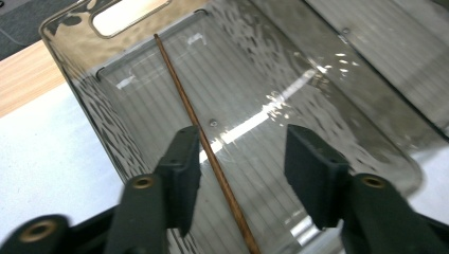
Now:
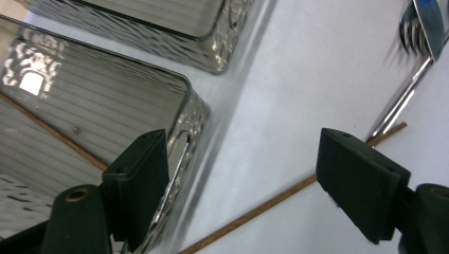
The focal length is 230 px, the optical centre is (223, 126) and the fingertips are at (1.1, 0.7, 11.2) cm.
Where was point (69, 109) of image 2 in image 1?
[216, 98]
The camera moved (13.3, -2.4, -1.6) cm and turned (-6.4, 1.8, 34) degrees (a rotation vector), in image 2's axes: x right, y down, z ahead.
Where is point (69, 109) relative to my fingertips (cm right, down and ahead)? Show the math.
In image 1: (216, 98)
Lens distortion: small
Without the rotation = (216, 98) rotated by (6.4, -1.8, -34) degrees = (187, 84)
Parallax in x = 187 - 69 = 118 px
Pixels from centre = 187 - 223 = -36 px
Depth = (focal length * move right - pixels from centre * move ahead) / parallax = (230 * 13.3 - (-36) * (-1.6)) / 118 = (3059 - 57.6) / 118 = 3001.4 / 118 = 25.4 cm
Right of the camera ≈ -17.2 cm
Down from the camera ≈ -1.9 cm
From the fingertips = (right, down, depth) - fingertips = (-17.2, -1.9, 25.4) - (1.1, 0.7, 11.2) = (-18.3, -2.6, 14.2) cm
Between the fingers? no
